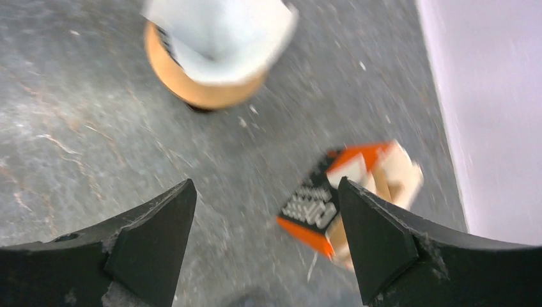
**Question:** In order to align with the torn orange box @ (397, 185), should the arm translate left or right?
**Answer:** Right

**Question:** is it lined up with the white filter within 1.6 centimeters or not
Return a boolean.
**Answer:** False

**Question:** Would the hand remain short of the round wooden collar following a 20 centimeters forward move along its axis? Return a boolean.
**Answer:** False

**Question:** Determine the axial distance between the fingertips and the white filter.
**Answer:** About 16.8 centimeters

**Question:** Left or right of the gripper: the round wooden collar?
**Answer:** Left

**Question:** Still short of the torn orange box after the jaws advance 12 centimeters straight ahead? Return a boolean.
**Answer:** False

